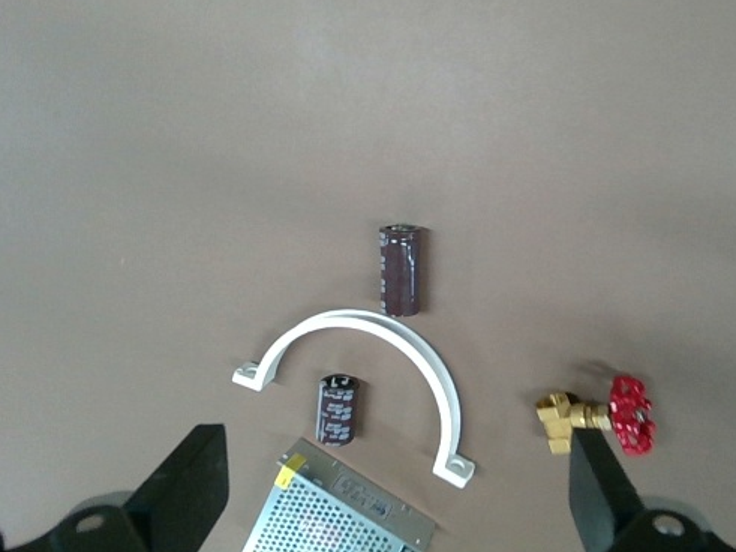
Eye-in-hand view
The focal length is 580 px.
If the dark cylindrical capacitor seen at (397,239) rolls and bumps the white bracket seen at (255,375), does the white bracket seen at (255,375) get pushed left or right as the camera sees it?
Left.
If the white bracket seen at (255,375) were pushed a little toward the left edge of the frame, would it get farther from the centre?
Yes.
